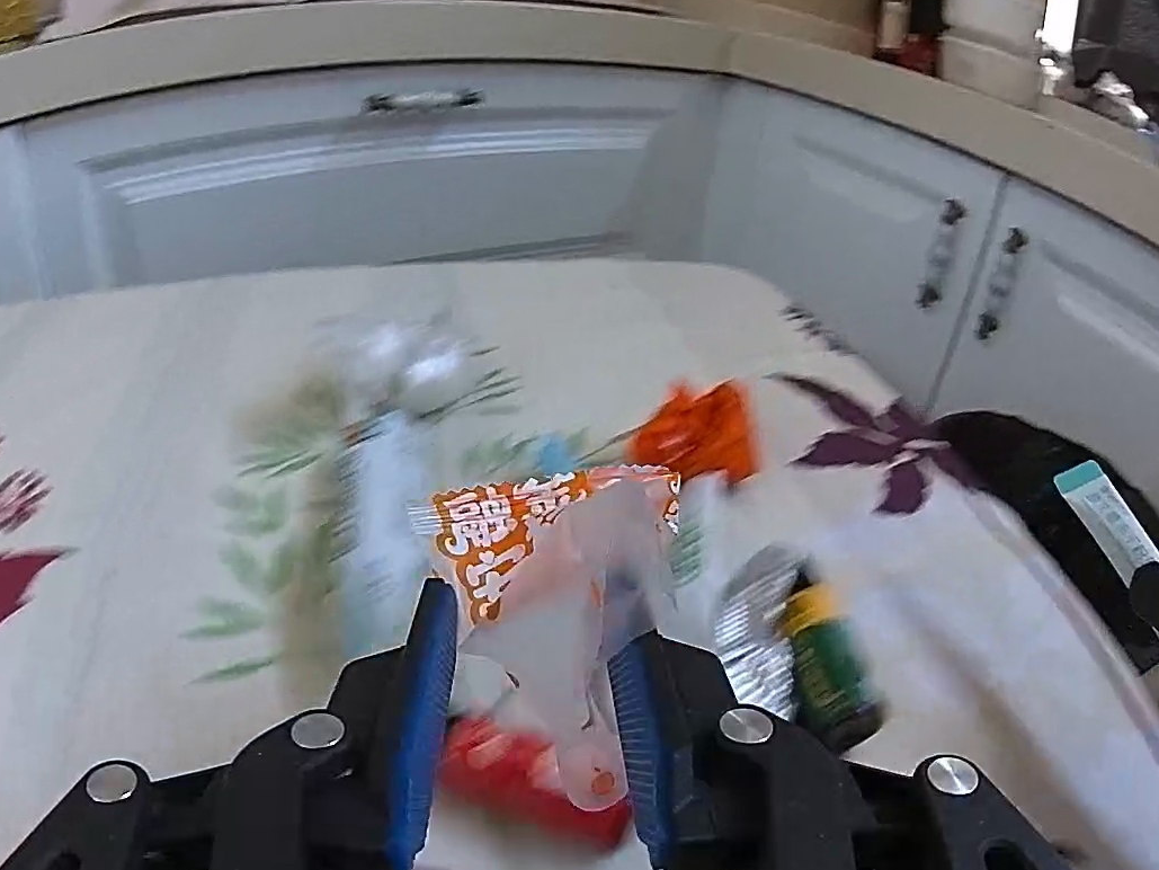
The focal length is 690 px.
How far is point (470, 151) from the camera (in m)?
0.689
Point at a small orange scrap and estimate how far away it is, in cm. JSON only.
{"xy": [691, 435], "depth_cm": 26.9}
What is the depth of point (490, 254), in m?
0.774
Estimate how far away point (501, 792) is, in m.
0.154
